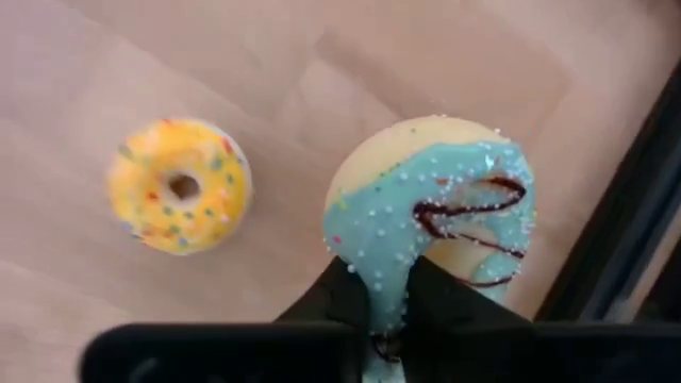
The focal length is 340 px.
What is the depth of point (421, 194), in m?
0.08
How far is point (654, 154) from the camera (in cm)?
16.2
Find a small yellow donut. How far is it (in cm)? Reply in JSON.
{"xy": [181, 186], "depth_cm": 12.9}
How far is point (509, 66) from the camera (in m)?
0.16
